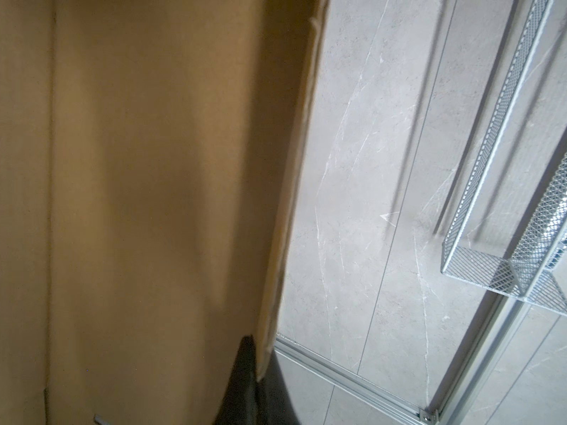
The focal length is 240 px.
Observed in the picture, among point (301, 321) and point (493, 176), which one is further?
point (301, 321)

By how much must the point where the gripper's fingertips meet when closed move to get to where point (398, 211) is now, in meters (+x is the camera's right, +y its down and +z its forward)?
(0.225, -0.051, 0.386)

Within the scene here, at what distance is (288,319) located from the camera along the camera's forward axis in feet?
2.311

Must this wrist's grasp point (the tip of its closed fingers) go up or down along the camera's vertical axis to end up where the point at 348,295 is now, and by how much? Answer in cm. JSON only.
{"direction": "down", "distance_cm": 13.5}

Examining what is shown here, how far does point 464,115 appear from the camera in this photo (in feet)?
1.295

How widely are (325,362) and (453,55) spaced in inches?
27.48

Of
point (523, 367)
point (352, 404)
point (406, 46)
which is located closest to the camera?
point (406, 46)

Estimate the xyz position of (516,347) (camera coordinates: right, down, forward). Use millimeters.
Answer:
(411, 225, 475)

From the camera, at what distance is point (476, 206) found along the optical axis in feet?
1.421

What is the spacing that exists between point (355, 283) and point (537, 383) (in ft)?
1.091

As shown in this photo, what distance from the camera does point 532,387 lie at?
0.491 meters

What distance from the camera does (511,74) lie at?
341mm

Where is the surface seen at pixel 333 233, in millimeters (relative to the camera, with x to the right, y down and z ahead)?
(108, 45, 550)

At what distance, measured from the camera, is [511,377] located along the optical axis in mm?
499

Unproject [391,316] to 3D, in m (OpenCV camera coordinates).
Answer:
(0.236, 0.217, 0.561)

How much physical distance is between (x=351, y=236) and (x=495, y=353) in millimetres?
313

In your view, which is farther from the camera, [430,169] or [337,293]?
[337,293]

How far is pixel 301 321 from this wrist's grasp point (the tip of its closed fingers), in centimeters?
64.1

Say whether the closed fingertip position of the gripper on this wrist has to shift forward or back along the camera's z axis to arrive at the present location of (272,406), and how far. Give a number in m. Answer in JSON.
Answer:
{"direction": "back", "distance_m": 0.033}

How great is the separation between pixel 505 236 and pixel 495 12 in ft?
1.002

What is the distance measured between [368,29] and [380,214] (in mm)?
300

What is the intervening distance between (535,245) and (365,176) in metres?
0.243

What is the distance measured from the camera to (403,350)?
57.9 centimetres

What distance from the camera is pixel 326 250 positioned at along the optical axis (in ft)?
1.879

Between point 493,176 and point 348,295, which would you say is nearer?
point 493,176

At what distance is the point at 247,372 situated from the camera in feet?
0.234

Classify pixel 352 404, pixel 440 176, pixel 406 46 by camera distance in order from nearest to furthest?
pixel 406 46
pixel 440 176
pixel 352 404
